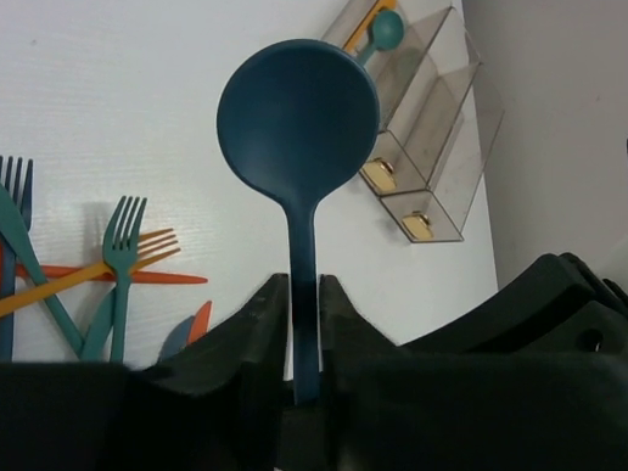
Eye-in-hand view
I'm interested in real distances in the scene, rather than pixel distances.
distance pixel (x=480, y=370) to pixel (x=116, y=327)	0.303 m
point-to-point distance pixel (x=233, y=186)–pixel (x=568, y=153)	0.503 m
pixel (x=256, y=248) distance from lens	0.398 m
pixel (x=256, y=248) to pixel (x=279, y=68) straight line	0.282 m
